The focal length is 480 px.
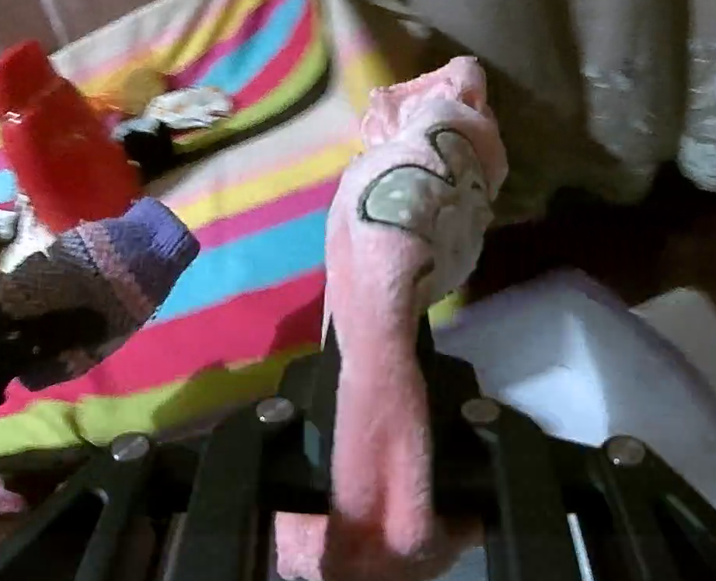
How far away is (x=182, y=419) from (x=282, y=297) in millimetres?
116

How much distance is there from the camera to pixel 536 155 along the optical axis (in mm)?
861

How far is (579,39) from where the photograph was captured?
0.684 metres

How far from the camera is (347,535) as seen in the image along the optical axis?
0.264 ft

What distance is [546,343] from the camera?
11.21 inches

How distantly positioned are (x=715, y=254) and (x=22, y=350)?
4.059 ft

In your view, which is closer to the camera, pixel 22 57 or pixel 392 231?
pixel 392 231

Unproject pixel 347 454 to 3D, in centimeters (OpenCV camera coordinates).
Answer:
(-0.2, 3.0, 8.2)

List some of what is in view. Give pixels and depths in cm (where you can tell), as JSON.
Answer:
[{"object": "white bin", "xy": [592, 368]}, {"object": "fluffy pink sock", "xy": [398, 267], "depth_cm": 9.8}]

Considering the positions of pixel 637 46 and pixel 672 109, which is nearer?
pixel 637 46

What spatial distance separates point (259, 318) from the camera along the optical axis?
1.119ft

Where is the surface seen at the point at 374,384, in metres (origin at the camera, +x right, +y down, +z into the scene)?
(0.003, 0.018, 0.090)

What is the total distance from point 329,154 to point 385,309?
0.376 metres

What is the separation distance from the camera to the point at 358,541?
0.080m

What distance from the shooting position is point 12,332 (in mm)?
168

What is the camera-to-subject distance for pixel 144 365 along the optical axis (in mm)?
341

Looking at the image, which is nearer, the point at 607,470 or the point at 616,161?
the point at 607,470

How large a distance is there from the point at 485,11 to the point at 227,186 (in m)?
0.478
